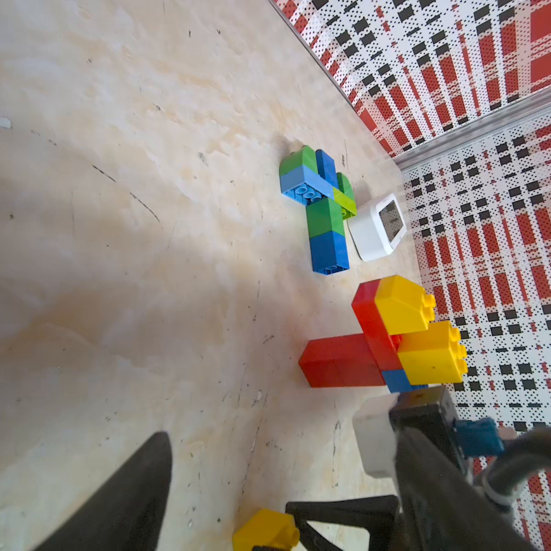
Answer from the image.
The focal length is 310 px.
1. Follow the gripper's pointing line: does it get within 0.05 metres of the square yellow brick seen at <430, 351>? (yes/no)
no
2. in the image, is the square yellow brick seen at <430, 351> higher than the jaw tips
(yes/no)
yes
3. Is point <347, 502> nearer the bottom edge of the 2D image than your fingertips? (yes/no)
yes
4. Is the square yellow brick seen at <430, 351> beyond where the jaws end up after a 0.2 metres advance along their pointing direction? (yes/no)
no
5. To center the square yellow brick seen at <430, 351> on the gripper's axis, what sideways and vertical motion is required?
right 0.109 metres, down 0.065 metres
